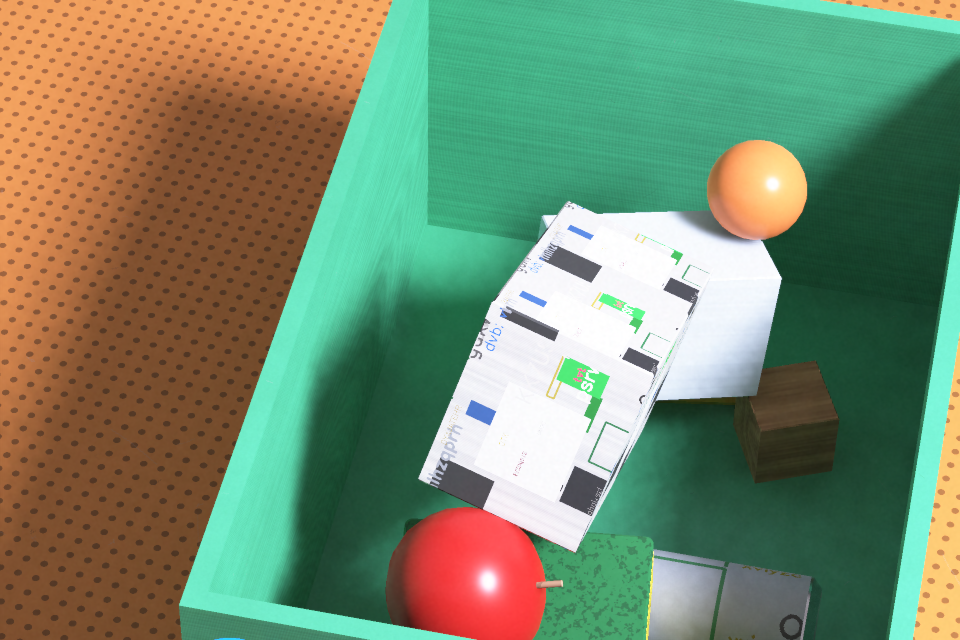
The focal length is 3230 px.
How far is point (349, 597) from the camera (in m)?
1.376
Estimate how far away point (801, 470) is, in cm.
142.3
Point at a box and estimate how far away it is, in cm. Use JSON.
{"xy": [565, 375], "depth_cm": 120.8}
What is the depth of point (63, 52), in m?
1.614
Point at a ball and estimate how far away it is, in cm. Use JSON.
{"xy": [756, 189], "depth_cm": 136.2}
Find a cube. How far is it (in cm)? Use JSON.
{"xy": [787, 424], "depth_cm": 139.9}
